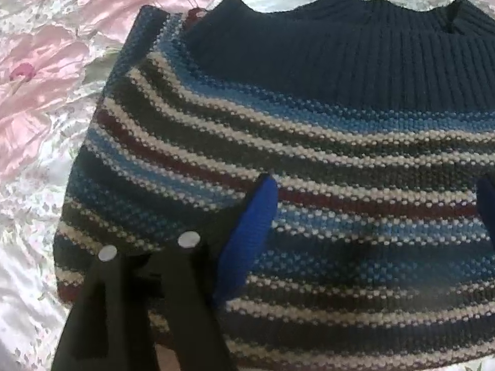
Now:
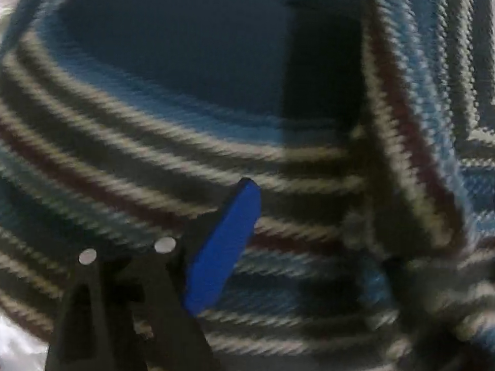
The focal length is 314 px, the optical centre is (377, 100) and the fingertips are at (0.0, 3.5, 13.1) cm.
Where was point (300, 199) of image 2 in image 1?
[429, 172]
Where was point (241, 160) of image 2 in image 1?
[369, 145]
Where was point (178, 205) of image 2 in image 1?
[314, 186]
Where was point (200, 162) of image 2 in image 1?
[331, 151]
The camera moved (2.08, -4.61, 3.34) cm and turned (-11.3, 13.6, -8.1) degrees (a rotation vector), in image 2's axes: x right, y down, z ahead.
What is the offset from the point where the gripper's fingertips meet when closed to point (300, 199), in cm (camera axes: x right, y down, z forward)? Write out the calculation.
Same point in image 1: (429, 172)
Lens distortion: small
With the camera's turn undone = (429, 172) rotated by (11.3, -13.6, 8.1) degrees = (348, 110)
Parallax in y = 110 - 199 = -89 px
Pixels from centre = 110 - 100 = 10 px
Depth = (focal length · move down - pixels from centre · move ahead) / parallax = (314 · (-4.61) - 10 · 3.34) / (-89) = (-1447.54 - 33.4) / (-89) = -1480.94 / (-89) = 16.6 cm
Right of the camera ≈ -4.3 cm
Down from the camera ≈ 5.6 cm
From the fingertips = (right, down, depth) - fingertips = (-4.3, 5.6, 16.6) - (0.0, 3.5, 13.1) = (-4.3, 2.1, 3.5) cm
Would the fingertips close on that exact spot? no
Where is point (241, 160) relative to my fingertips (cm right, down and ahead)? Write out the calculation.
Same point in image 1: (369, 145)
Lens distortion: significant, but it mostly cancels in the depth
With the camera's turn undone = (369, 145) rotated by (11.3, -13.6, 8.1) degrees = (291, 76)
Parallax in y = 76 - 160 = -84 px
Pixels from centre = 76 - 100 = -24 px
Depth = (focal length · move down - pixels from centre · move ahead) / parallax = (314 · (-4.61) - (-24) · 3.34) / (-84) = (-1447.54 - (-80.16)) / (-84) = -1367.38 / (-84) = 16.3 cm
Right of the camera ≈ -7.7 cm
Down from the camera ≈ 3.4 cm
From the fingertips = (right, down, depth) - fingertips = (-7.7, 3.4, 16.3) - (0.0, 3.5, 13.1) = (-7.7, -0.1, 3.2) cm
Would the fingertips close on that exact spot? no
